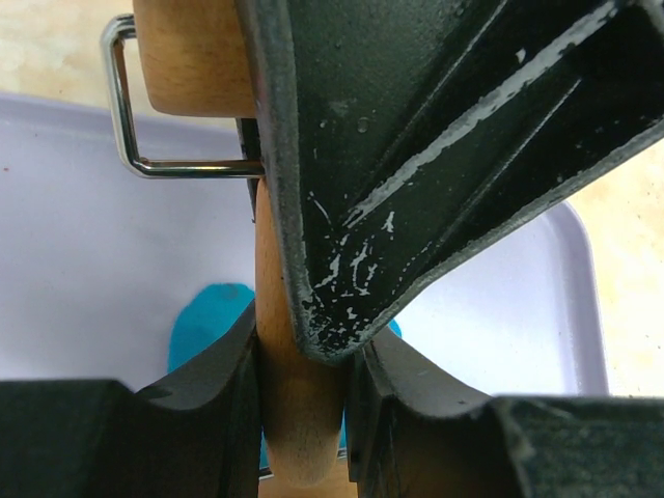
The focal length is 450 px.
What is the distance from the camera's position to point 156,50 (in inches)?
2.58

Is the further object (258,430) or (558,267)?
(558,267)

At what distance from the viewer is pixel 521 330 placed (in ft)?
0.728

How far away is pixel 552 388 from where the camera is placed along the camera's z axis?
0.218 m

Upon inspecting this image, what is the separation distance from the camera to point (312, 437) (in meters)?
0.115

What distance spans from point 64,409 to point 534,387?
22.4 cm

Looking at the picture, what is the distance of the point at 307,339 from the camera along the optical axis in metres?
0.083

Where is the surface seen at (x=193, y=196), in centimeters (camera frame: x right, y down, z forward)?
(-6.0, -2.2, 19.0)

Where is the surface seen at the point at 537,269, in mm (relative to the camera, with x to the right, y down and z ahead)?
(106, 10, 235)

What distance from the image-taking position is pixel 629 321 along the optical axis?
9.73 inches

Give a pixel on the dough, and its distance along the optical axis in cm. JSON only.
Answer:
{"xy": [208, 323], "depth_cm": 17.7}

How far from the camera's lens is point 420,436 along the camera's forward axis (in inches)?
2.10

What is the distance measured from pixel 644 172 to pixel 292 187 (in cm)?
29.8

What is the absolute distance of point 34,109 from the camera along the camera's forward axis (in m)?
0.176

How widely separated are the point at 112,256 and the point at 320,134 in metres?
0.143

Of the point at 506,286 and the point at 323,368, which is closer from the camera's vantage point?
the point at 323,368

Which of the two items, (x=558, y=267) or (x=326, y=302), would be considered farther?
(x=558, y=267)
